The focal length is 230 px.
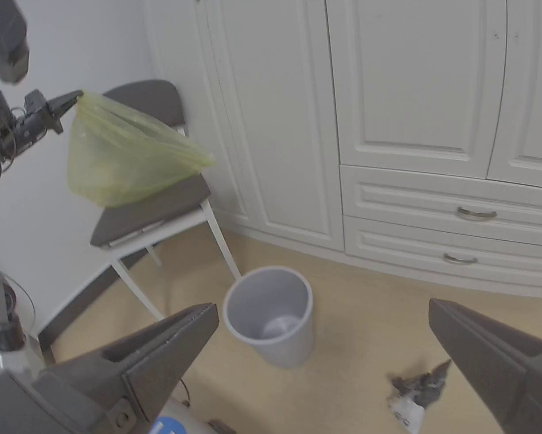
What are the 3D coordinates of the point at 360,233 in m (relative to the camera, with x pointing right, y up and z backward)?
(0.300, -0.061, -0.734)

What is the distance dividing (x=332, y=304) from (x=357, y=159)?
1.642 feet

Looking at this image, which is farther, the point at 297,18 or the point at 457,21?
the point at 297,18

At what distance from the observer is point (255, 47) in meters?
0.545

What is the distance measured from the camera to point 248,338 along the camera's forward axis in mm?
492

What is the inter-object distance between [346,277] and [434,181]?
1.618 feet

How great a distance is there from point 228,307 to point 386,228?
1.684ft

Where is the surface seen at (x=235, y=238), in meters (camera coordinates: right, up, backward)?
(-0.181, -0.108, -1.187)

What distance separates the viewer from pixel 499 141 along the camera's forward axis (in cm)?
33.2

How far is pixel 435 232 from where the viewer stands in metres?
0.562

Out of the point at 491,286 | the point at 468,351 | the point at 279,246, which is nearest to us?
the point at 468,351

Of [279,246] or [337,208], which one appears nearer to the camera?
[337,208]

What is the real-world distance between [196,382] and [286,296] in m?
0.406

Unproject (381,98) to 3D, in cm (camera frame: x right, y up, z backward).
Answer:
(25.2, 27.7, -45.0)

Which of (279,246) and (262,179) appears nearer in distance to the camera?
(262,179)

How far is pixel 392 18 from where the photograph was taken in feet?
1.073

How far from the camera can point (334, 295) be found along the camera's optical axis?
789mm

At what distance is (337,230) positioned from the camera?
788mm

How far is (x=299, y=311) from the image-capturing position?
2.312 ft

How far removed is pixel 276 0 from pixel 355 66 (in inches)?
10.80

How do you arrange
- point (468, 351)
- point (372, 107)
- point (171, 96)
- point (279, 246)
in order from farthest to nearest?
1. point (279, 246)
2. point (171, 96)
3. point (372, 107)
4. point (468, 351)

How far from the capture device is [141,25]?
743 mm

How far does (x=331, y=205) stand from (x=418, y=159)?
12.59 inches
